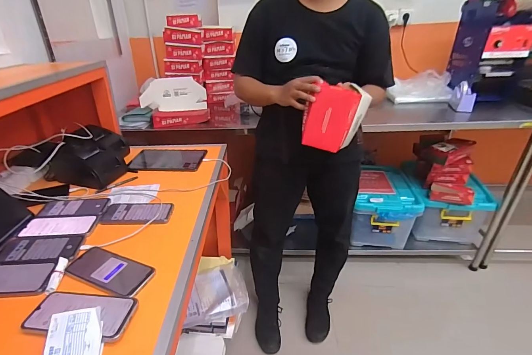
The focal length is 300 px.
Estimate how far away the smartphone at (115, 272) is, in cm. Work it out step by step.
Edges: (74, 259), (144, 285)
Actual size across the view ≈ 14.4 cm
Size in pixels = √((144 - 74)² + (285 - 259)²) = 75 px
Depth = focal length × actual size / size in pixels = 300 × 14.4 / 75 = 57.6 cm
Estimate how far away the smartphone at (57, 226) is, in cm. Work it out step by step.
Edges: (24, 227), (94, 225)
Actual size across the view ≈ 16.8 cm
Size in pixels = √((94 - 24)² + (227 - 225)²) = 70 px
Depth = focal length × actual size / size in pixels = 300 × 16.8 / 70 = 72.0 cm
